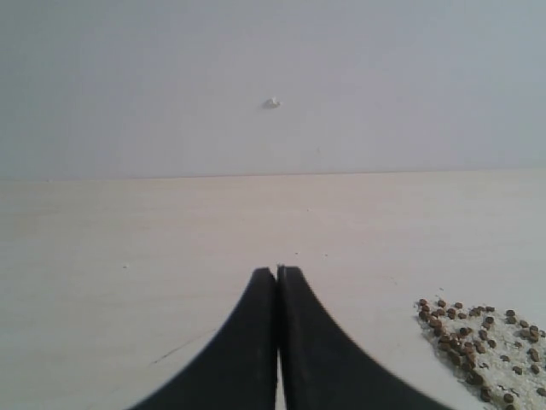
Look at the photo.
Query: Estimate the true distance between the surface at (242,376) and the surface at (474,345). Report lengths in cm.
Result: Just about 41.0 centimeters.
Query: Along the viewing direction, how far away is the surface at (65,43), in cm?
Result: 55.7 centimeters from the camera.
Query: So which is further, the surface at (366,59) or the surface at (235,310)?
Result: Looks like the surface at (366,59).
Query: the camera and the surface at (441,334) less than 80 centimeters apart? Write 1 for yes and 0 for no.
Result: 1
